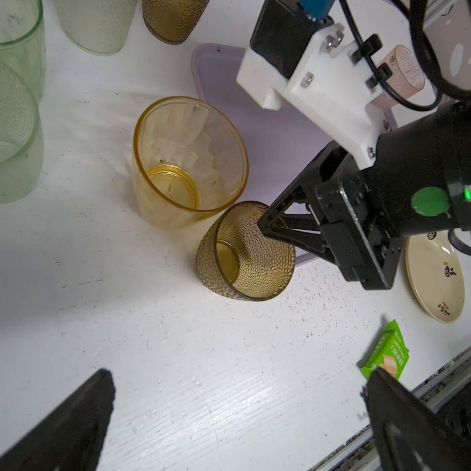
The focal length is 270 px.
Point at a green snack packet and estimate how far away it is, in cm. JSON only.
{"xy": [388, 357], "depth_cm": 33.1}
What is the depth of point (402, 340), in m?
0.35
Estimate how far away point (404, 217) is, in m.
0.14
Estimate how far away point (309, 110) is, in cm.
13.7
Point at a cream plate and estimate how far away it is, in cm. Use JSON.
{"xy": [433, 263], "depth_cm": 45.1}
